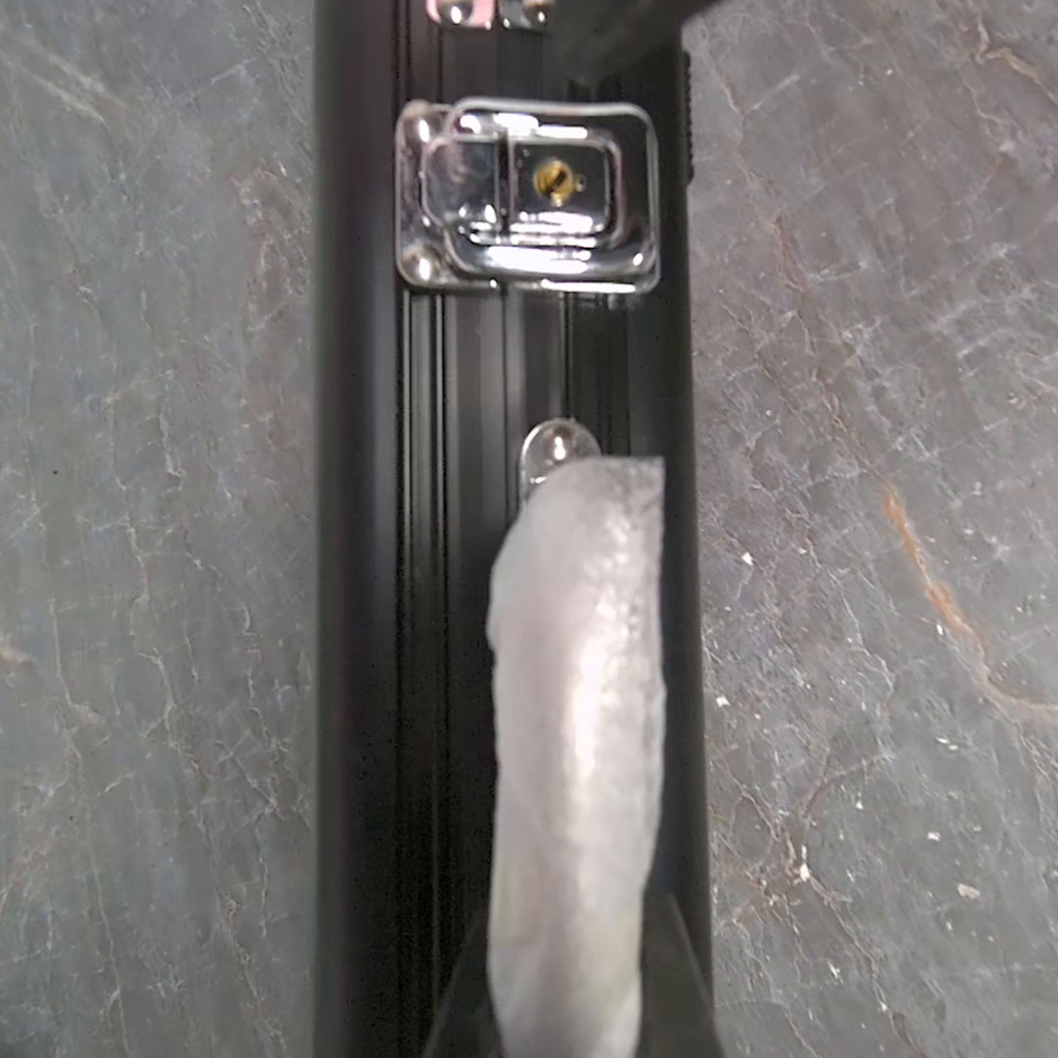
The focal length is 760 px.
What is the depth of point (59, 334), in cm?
45.1
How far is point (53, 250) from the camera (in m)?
0.459
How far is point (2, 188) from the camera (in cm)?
48.0
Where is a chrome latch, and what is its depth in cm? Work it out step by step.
Position in the image: (524, 198)
Edge pixels: (397, 193), (656, 198)
Apparent span = √((656 - 397)² + (198 - 193)²) = 259 px
True span ≈ 4.0 cm
Depth = focal length · true span / apparent span = 760 · 4.0 / 259 = 11.7 cm
